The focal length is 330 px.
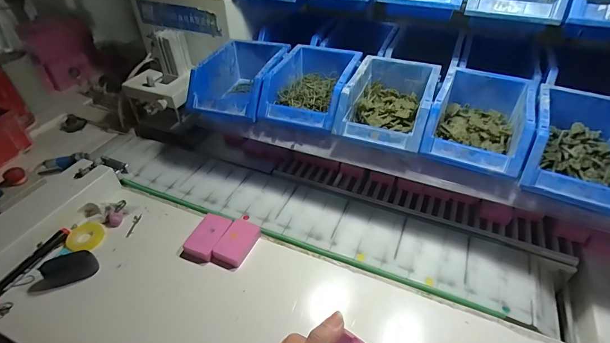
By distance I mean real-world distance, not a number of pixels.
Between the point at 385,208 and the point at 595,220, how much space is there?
265mm

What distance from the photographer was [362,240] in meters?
0.498

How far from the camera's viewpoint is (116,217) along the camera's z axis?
535mm

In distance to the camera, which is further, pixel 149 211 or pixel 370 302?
pixel 149 211

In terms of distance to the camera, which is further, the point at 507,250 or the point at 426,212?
the point at 426,212

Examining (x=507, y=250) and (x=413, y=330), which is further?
(x=507, y=250)

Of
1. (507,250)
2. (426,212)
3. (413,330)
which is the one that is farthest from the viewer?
(426,212)

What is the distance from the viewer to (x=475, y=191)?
440 millimetres

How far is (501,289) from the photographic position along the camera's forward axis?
0.435 metres

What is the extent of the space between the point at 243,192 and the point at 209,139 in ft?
0.615

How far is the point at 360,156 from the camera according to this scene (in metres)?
0.503

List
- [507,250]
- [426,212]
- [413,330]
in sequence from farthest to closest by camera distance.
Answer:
[426,212] → [507,250] → [413,330]

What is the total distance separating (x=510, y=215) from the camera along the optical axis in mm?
521

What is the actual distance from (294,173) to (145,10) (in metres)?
0.463

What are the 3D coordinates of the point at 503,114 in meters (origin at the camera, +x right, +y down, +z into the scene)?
(0.314, -0.090, 0.527)

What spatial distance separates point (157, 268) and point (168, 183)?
6.77 inches

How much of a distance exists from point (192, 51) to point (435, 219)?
0.573 metres

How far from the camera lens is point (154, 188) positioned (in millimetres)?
586

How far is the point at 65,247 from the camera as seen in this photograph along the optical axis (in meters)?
0.507

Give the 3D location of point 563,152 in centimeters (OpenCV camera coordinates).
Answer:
(35.1, -2.6, 44.8)

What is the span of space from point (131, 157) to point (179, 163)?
0.102 metres

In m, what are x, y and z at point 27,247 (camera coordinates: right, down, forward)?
(-0.393, 0.107, 0.474)

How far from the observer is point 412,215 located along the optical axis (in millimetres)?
539
